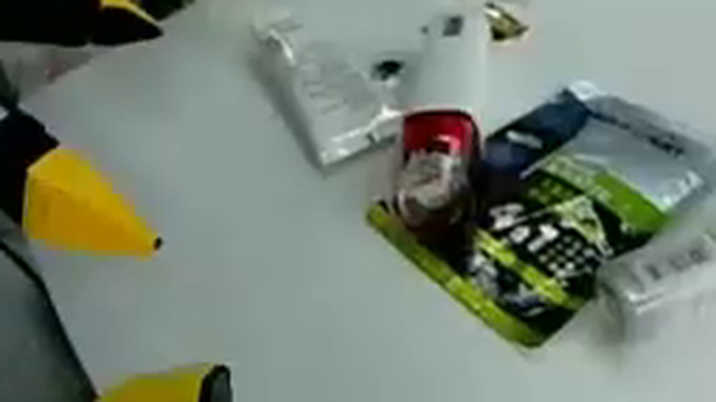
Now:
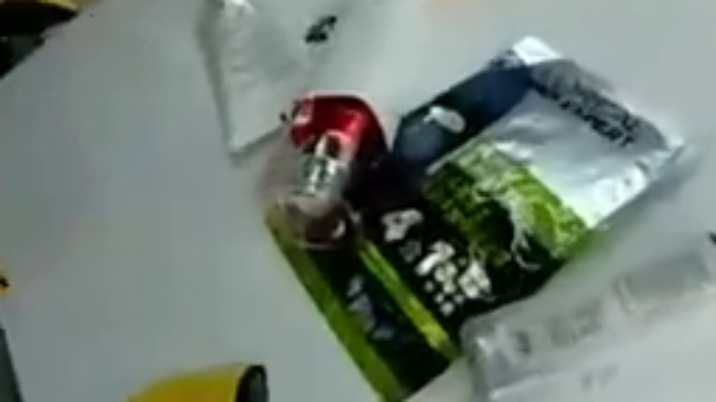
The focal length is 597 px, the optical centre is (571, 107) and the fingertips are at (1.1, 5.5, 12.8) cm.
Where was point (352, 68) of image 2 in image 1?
[442, 93]
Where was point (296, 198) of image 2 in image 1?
[414, 191]
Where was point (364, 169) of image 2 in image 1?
[467, 172]
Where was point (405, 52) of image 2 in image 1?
[478, 86]
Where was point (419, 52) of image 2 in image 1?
[485, 89]
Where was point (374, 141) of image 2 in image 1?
[475, 150]
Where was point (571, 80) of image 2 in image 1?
[621, 110]
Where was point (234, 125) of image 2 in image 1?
[320, 141]
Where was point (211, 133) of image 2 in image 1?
[292, 150]
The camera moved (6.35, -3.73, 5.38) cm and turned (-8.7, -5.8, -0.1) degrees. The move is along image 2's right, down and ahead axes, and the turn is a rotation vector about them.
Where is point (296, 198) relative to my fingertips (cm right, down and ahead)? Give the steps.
Same point in image 1: (414, 191)
Lens distortion: too large to triangulate
Estimated depth: about 20.7 cm
Right of the camera: about -10.4 cm
Down from the camera: about 3.4 cm
Offset = (right, down, depth) - fingertips = (-10.4, 3.4, 20.7) - (1.1, 5.5, 12.8) = (-11.5, -2.1, 7.9) cm
Would closing now pinch that exact spot? no
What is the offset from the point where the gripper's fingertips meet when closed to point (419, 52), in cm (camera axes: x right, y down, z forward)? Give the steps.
Same point in image 1: (485, 89)
Lens distortion: small
Without the rotation = (485, 89) rotated by (8.7, 5.8, 0.1) degrees = (545, -2)
Parallax in x = 545 - 419 = 126 px
Pixels from centre = 545 - 571 = -26 px
Depth = (focal length * move right - pixels from centre * move ahead) / parallax = (597 * 6.35 - (-26) * 5.38) / 126 = (3790.95 - (-139.88)) / 126 = 3930.83 / 126 = 31.2 cm
Right of the camera: about -8.1 cm
Down from the camera: about -2.9 cm
Offset = (right, down, depth) - fingertips = (-8.1, -2.9, 31.2) - (1.1, 5.5, 12.8) = (-9.2, -8.4, 18.4) cm
Would closing now pinch that exact spot? no
